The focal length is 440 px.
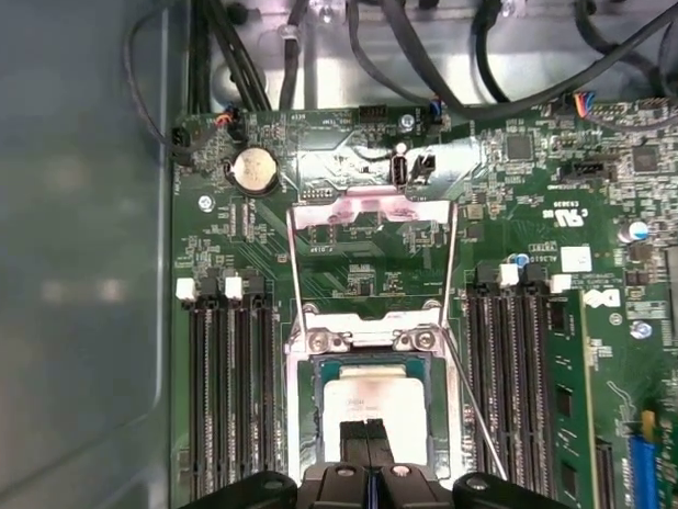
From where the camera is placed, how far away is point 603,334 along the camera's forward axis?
0.19m

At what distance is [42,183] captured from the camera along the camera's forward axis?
0.12 metres

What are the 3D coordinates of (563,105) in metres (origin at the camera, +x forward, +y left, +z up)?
(0.194, -0.100, 0.067)

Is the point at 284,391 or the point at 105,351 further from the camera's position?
the point at 284,391

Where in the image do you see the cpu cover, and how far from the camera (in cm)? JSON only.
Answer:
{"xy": [369, 207], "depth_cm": 15.4}

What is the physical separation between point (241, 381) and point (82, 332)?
0.07 m

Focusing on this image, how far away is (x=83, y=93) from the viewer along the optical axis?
14.2cm

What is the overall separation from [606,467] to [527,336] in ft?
0.20

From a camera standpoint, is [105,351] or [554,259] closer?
[105,351]

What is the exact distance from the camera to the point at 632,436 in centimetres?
18.7

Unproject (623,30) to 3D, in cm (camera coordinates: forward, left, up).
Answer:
(22.3, -14.6, 11.5)

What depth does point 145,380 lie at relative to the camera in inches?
6.93

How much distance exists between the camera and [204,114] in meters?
0.21

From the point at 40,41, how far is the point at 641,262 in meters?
0.24

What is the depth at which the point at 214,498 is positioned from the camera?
91mm

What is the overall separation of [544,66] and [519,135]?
0.156 feet

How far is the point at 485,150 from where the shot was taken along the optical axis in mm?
203

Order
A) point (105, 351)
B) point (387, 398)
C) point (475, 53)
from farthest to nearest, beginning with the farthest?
1. point (475, 53)
2. point (387, 398)
3. point (105, 351)
